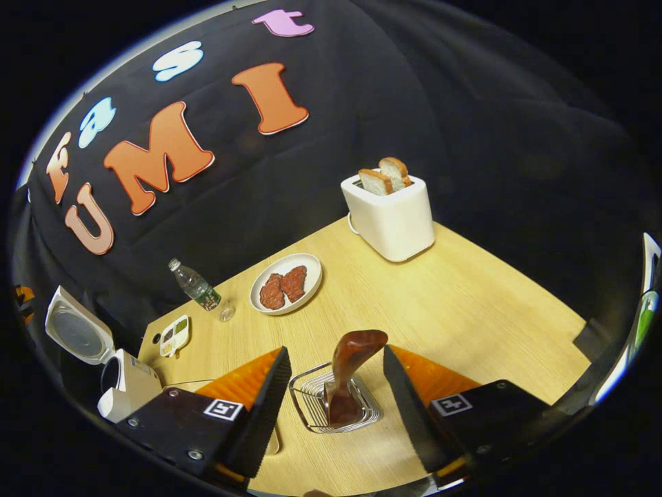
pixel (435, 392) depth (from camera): 3 inches.
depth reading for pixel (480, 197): 25 inches.
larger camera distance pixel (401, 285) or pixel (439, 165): Pixel (439, 165).
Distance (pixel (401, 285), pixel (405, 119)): 26 inches.
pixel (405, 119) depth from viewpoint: 25 inches.
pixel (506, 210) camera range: 22 inches.
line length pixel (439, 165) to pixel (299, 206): 22 inches.
